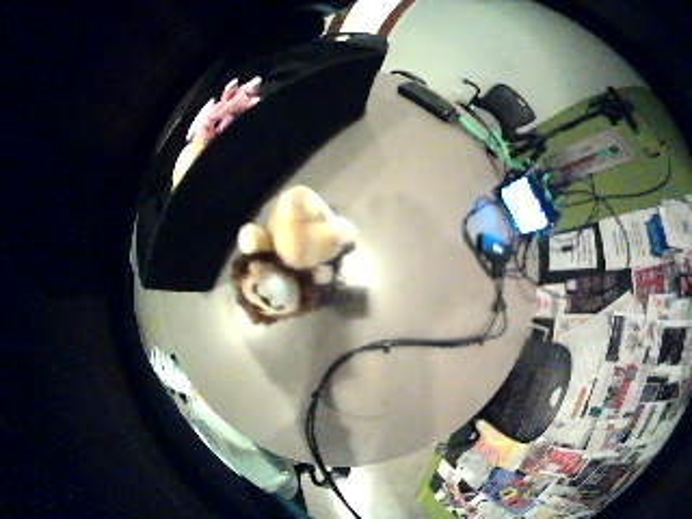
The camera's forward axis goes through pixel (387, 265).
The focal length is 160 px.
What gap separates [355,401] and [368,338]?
0.328 ft

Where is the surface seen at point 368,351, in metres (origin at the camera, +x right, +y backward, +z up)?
(-0.025, -0.202, -0.115)

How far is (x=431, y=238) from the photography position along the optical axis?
0.806 ft

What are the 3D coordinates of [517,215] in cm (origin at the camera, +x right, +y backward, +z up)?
(29.9, -29.9, 11.4)

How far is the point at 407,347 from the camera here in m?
0.218

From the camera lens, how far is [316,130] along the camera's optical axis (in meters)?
0.185

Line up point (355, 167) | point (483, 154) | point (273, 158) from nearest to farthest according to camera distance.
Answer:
point (273, 158) < point (355, 167) < point (483, 154)

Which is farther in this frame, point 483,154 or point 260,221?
point 483,154

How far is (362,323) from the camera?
202 mm

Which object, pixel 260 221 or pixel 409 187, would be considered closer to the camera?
pixel 260 221

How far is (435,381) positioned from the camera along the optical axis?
8.76 inches

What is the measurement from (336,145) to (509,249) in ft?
1.204

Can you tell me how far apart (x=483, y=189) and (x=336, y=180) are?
300 millimetres

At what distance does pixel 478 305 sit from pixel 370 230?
0.226m

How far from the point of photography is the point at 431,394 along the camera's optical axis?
0.713 feet

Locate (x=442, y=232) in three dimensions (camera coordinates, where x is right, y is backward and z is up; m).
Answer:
(0.089, -0.254, 0.053)

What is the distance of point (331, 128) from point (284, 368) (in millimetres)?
370

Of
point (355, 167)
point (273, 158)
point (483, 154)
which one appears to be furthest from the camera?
point (483, 154)

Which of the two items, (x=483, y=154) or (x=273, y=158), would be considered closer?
(x=273, y=158)

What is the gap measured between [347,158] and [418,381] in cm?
35.9

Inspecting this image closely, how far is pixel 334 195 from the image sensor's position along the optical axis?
207 millimetres

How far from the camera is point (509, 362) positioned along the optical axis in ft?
0.916

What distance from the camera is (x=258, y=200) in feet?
0.582
